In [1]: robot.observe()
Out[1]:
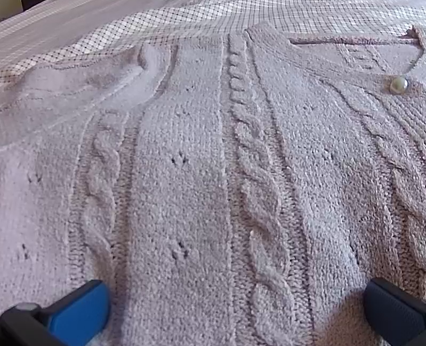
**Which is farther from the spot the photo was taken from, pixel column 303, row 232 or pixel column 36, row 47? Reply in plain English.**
Looks like pixel column 36, row 47.

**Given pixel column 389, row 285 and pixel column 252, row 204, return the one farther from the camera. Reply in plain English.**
The more distant is pixel column 252, row 204.

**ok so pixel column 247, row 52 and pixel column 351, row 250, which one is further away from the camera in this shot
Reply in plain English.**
Pixel column 247, row 52 lies farther out.

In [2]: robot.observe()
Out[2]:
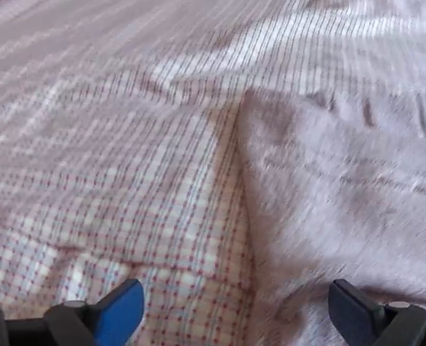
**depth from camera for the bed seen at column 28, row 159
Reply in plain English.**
Its depth is about 10.6 in.

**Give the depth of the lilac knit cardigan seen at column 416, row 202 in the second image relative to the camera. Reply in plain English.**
It's roughly 8.4 in from the lens.

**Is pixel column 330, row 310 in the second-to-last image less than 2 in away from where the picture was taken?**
no

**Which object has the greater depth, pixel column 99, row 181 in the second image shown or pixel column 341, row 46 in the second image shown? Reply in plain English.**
Pixel column 341, row 46 in the second image shown lies farther out.

